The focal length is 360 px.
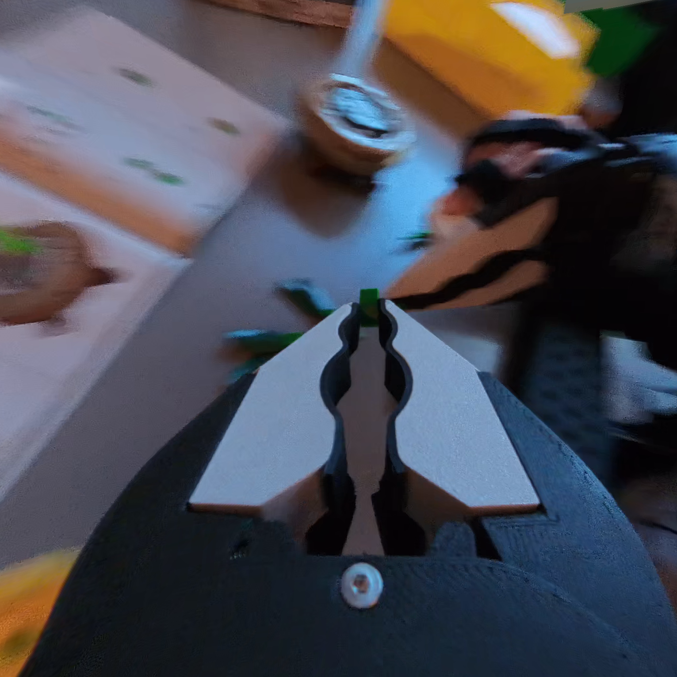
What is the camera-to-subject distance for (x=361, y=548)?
20.8 cm

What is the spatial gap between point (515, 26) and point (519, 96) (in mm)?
78

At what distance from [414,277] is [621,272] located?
24.9 cm

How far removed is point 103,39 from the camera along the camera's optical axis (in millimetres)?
313

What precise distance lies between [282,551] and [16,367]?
208 millimetres

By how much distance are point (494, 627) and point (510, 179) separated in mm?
200

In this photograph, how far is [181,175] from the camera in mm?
268

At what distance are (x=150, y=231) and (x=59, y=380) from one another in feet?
0.345

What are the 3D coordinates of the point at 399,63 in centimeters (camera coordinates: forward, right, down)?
(47.7, 8.8, -37.5)

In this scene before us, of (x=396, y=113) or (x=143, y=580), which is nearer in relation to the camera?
(x=143, y=580)

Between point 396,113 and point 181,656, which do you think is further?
point 396,113

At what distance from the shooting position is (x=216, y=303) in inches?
9.71

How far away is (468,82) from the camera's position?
486mm

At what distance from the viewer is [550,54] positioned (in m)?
0.417

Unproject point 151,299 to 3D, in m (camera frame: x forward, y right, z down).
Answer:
(0.231, -0.112, -0.024)

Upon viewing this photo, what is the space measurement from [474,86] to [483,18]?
7.5cm

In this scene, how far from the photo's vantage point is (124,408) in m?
0.205

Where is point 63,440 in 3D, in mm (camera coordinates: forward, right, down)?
(192, -135, 50)

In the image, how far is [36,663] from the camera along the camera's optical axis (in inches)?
2.01

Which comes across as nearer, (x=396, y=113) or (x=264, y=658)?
(x=264, y=658)

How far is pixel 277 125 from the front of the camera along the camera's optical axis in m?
0.339
